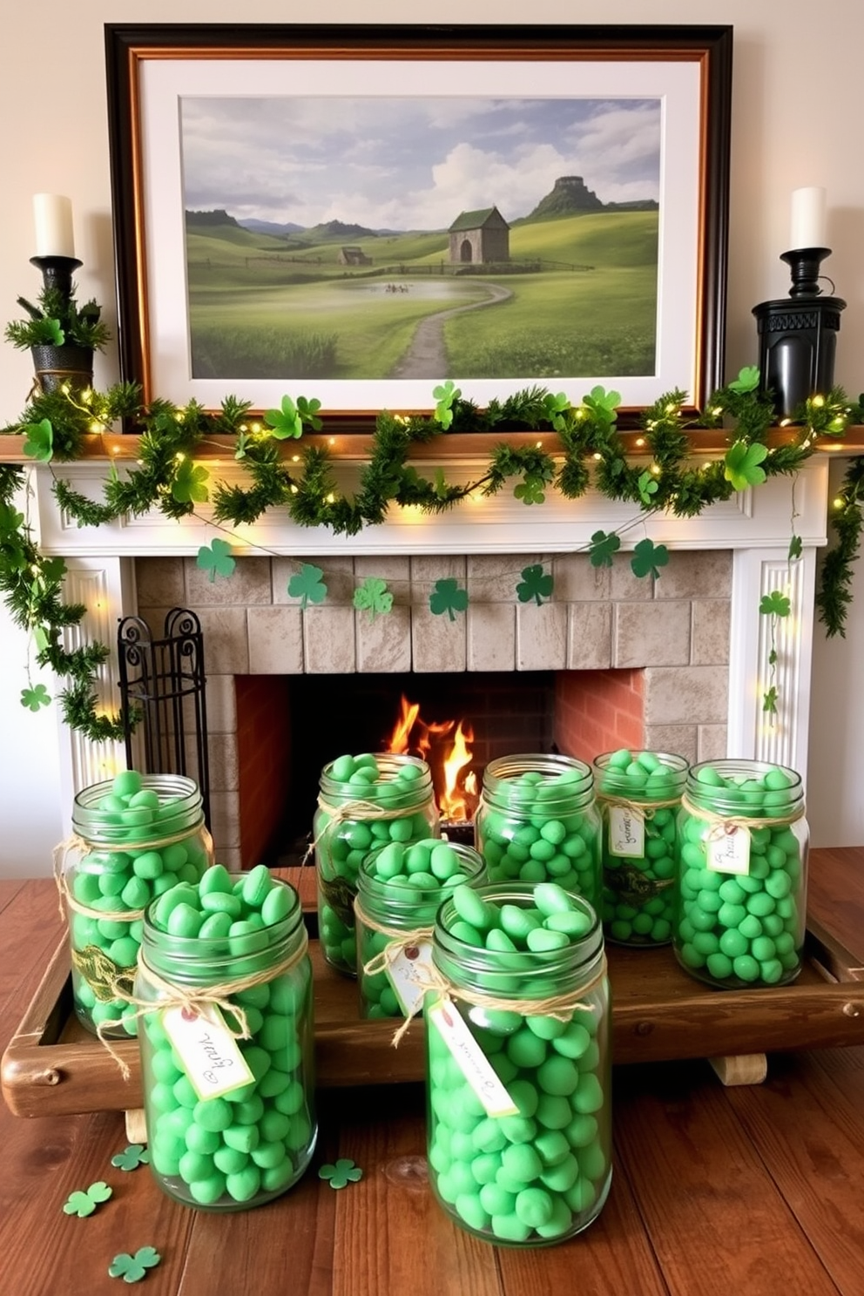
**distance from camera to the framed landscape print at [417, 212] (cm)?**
Approximately 206.9 cm

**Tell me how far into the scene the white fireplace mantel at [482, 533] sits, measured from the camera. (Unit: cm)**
Approximately 207.9 cm

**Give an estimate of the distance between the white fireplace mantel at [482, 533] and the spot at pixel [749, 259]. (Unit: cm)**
Approximately 72.8 cm

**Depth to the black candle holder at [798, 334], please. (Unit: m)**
Approximately 2.007 m

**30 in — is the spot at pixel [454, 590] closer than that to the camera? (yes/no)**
No

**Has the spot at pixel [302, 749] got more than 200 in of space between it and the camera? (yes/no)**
No

